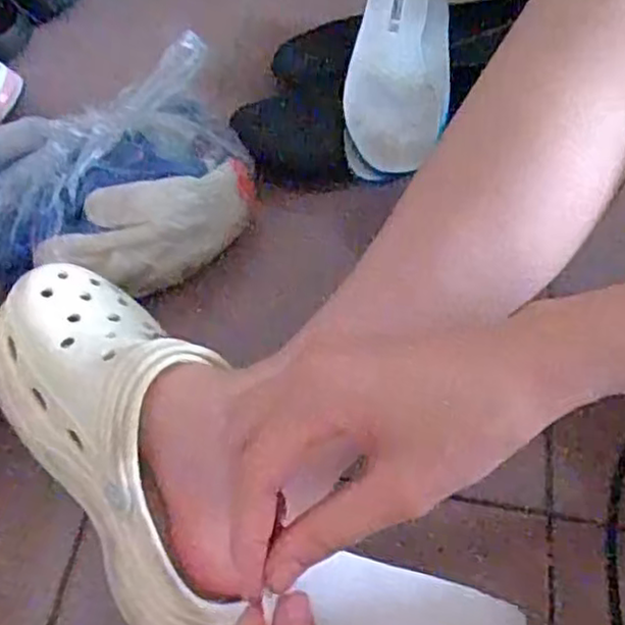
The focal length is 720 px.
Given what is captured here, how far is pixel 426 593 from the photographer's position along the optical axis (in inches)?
13.01

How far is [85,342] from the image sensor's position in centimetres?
43.1

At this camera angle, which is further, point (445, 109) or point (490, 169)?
point (445, 109)

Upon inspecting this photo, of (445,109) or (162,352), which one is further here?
(445,109)

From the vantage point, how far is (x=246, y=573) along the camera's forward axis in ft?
0.888

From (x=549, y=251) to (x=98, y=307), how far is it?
0.281 metres

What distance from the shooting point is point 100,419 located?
407 millimetres

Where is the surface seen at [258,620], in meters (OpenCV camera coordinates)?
(-0.020, 0.113, 0.271)

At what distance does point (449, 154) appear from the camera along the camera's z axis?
41.4 centimetres

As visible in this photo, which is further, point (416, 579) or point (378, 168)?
point (378, 168)

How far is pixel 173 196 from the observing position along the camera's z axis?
19.67 inches

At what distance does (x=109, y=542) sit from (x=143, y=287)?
19.6cm

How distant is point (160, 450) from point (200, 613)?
0.284 feet

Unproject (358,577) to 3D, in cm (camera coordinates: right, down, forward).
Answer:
(1.9, 11.1, 31.0)

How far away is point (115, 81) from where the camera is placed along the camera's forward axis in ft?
2.691

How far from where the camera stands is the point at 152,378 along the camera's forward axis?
40.7cm

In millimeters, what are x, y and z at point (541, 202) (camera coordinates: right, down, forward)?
(131, -63, 411)

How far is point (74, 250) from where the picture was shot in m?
0.497

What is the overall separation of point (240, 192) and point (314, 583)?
1.059 ft

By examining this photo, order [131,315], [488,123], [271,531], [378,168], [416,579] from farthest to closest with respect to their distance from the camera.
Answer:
1. [378,168]
2. [131,315]
3. [488,123]
4. [416,579]
5. [271,531]

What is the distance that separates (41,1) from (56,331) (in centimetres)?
49.7

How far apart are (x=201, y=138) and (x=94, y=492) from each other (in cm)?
26.8

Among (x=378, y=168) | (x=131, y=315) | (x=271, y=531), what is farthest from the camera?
(x=378, y=168)
